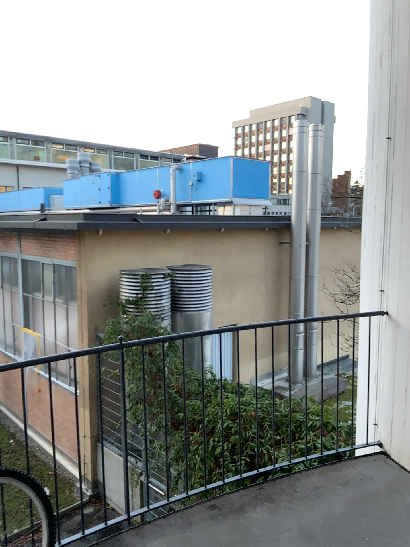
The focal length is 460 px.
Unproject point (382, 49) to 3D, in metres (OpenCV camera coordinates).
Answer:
(1.25, -1.53, 3.20)

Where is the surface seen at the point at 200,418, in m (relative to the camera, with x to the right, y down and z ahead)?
(-0.02, 0.91, 2.76)

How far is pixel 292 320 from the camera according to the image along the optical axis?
2961mm

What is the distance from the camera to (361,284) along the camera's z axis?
11.6 ft

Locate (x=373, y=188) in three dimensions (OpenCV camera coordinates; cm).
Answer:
(126, -59, 339)

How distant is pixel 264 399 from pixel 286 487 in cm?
53

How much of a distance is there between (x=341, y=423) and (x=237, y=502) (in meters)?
0.96

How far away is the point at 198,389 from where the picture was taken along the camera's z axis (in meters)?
2.72

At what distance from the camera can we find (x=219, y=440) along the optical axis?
2834 mm

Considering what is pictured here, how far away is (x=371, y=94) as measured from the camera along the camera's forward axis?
10.9 ft

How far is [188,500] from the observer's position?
2.69m

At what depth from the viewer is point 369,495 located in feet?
8.99

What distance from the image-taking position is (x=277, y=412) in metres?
3.00

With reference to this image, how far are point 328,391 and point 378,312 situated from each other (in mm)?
673

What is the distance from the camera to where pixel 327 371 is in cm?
316
